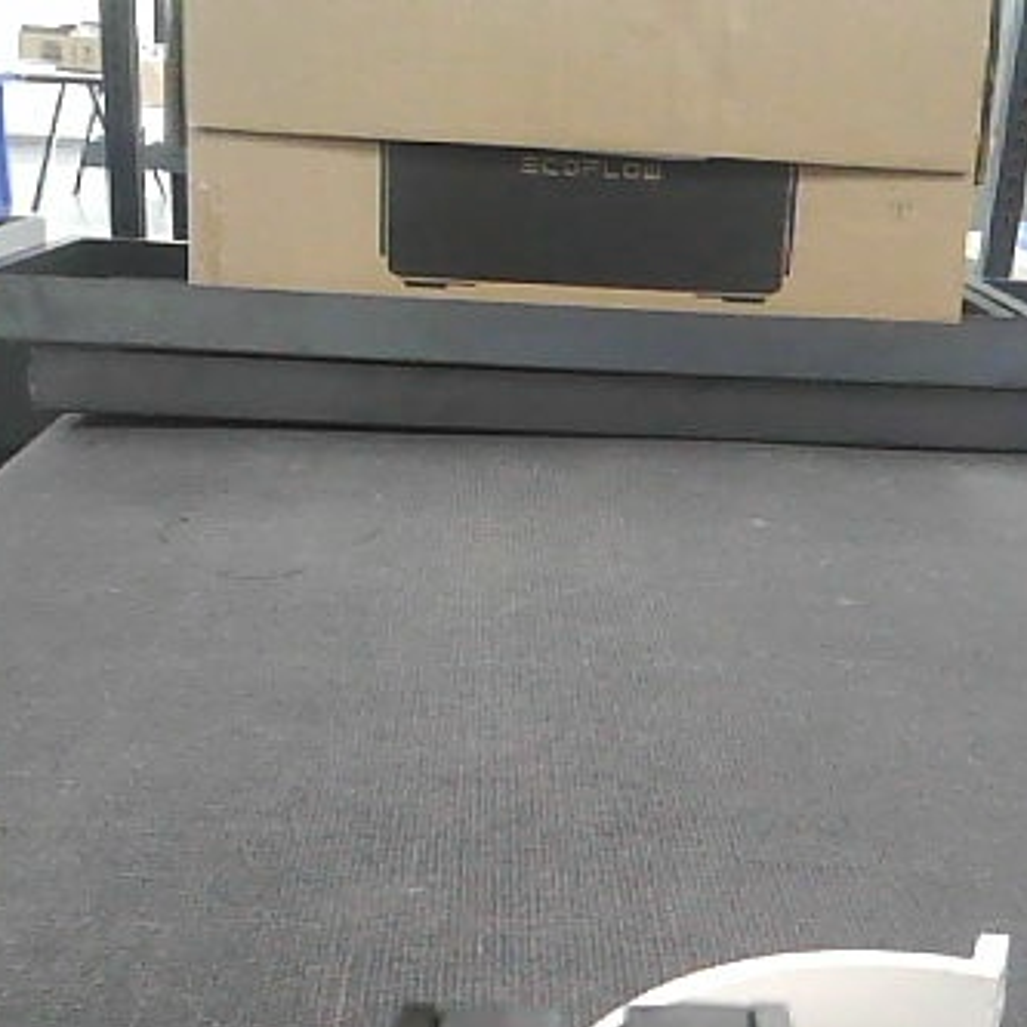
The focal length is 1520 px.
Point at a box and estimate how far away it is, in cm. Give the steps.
Location: (584, 75)
Opposite edges: (189, 160), (976, 160)
Span in pixels = 976 - 189 = 787 px
Actual span ≈ 45.6 cm
Depth = focal length * actual span / span in pixels = 1520 * 45.6 / 787 = 88.1 cm
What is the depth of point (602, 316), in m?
0.88
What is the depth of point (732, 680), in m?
0.58
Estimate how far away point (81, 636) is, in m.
0.60
